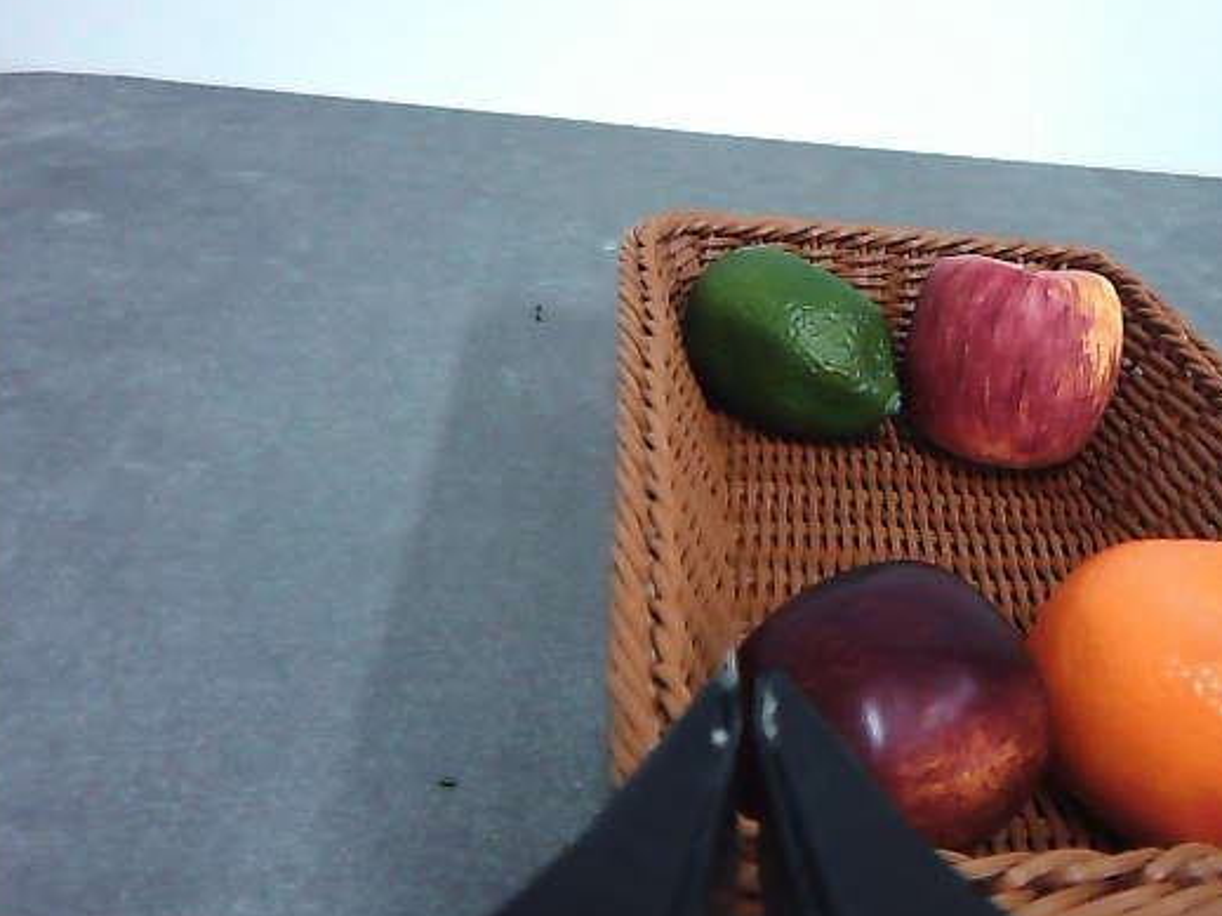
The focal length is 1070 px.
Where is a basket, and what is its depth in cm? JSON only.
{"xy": [643, 498], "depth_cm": 24.5}
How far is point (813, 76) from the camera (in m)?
0.70
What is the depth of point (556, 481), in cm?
35.9
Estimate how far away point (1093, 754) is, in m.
0.22
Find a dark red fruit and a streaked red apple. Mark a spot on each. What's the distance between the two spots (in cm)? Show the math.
Dark red fruit: pixel (902, 698), depth ≈ 19.9 cm
Streaked red apple: pixel (1011, 356), depth ≈ 33.7 cm
Difference in the image plane ≈ 9.2 cm
Depth difference = 33.7 − 19.9 = 13.8 cm
Straight-line distance = √(difference in the image plane² + depth difference²) = √(9.2² + 13.8²) = 16.6 cm
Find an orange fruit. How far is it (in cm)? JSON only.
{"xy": [1216, 693], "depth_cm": 21.3}
